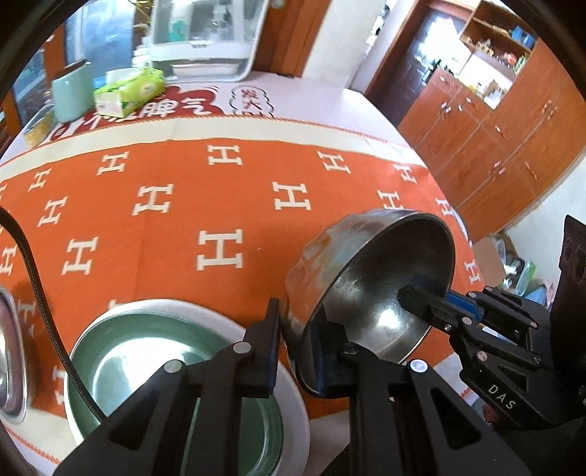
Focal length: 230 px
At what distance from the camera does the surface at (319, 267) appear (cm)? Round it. About 9 cm.
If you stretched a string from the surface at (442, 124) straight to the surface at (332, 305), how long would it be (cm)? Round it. Around 206 cm, point to point.
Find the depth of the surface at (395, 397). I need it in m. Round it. That's 0.06 m.
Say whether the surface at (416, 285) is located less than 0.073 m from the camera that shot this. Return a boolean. False
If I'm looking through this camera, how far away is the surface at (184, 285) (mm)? Close to 195 mm.
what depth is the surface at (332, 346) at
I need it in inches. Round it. That's 3 in.
